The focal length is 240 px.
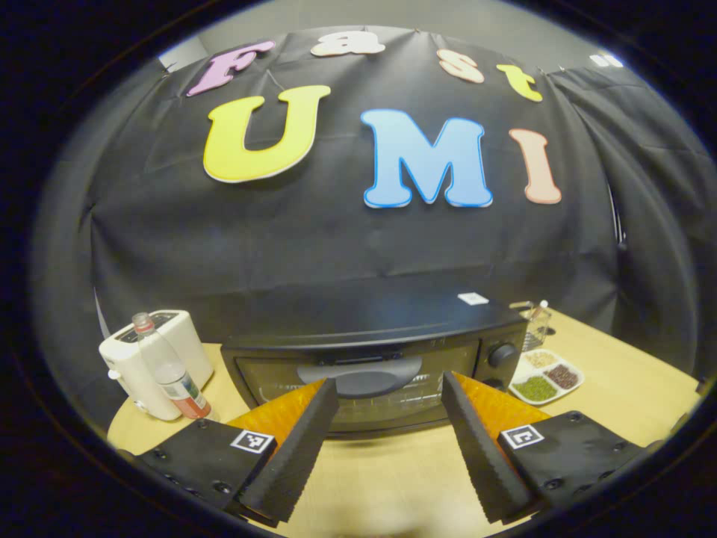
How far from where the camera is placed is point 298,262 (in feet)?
1.86

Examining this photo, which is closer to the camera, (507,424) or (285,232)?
(507,424)

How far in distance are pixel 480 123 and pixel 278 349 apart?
0.84 meters

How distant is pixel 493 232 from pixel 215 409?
2.728 feet

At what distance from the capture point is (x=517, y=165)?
0.58 m

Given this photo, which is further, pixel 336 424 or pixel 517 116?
pixel 517 116

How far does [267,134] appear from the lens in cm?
51.3

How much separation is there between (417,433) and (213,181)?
2.442 feet

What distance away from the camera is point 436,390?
232 mm

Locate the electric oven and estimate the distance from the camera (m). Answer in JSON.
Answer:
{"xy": [371, 359], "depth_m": 0.211}

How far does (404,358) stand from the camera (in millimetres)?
214

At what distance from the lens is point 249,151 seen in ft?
1.66

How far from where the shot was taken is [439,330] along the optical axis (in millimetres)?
221

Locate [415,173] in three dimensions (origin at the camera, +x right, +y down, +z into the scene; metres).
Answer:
(0.141, -0.279, 0.557)

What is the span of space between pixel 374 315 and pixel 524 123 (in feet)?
3.08

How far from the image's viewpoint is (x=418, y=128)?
1.775 feet

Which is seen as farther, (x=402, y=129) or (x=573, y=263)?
(x=573, y=263)

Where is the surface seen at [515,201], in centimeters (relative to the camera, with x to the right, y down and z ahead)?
(47.7, -24.3, 59.4)
